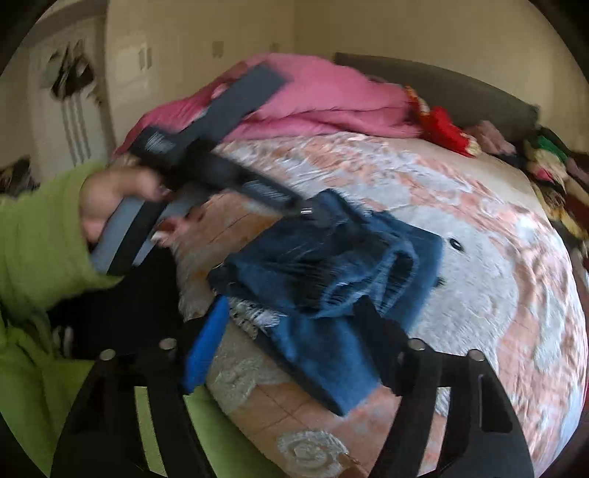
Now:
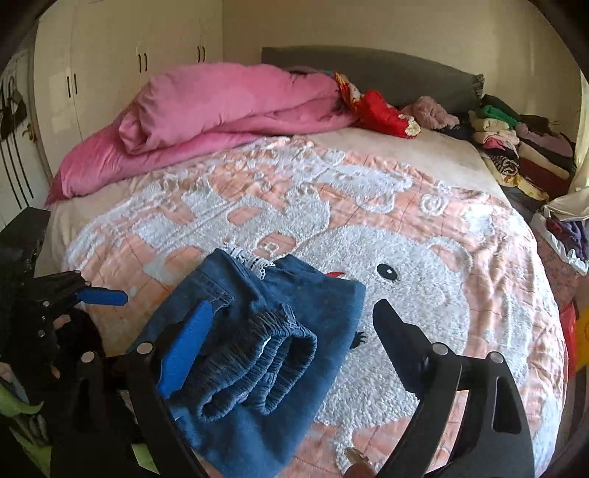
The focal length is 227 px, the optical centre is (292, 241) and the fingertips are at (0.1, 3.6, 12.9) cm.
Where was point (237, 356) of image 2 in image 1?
[364, 258]
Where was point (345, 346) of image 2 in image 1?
[431, 282]
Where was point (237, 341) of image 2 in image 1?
[364, 246]
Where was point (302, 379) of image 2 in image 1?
[402, 297]
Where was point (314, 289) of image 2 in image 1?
[407, 234]
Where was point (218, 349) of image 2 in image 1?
[344, 252]
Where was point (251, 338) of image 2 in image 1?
[379, 244]
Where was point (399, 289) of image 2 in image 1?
[465, 257]
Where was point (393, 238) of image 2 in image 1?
[459, 222]
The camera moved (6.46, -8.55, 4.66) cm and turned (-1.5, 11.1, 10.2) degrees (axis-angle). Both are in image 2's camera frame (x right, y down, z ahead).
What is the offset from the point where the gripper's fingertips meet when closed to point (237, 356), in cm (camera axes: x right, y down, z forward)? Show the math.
In image 1: (364, 258)
Lens distortion: too large to triangulate
Estimated depth: about 15.2 cm
Right of the camera: about -4.1 cm
Down from the camera: about 8.7 cm
Offset = (right, down, depth) - fingertips = (-4.1, 8.7, 15.2) - (0.1, 3.6, 12.9) = (-4.2, 5.1, 2.3) cm
Would closing now pinch that exact spot? no
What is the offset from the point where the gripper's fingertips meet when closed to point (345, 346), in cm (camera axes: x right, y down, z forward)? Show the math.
In image 1: (431, 282)
Lens distortion: too large to triangulate
Estimated depth: about 19.3 cm
Right of the camera: about 5.0 cm
Down from the camera: about 9.9 cm
Offset = (right, down, depth) - fingertips = (5.0, 9.9, 19.3) - (0.1, 3.6, 12.9) = (4.9, 6.3, 6.4) cm
Would closing now pinch that exact spot? no
